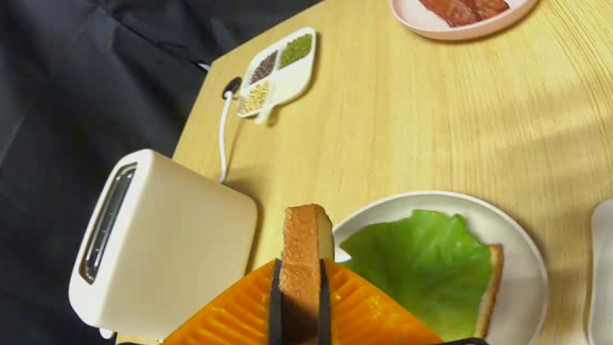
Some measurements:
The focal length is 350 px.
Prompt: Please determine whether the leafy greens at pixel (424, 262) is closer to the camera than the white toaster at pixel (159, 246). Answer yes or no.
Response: Yes.

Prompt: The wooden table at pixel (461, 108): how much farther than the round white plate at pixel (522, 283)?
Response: 4.4 in behind.

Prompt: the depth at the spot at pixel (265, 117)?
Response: Somewhere near 19.2 in.

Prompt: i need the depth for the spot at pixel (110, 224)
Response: The depth is 11.9 in.

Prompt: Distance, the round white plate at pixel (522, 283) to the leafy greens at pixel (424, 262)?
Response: Close to 3.0 in.

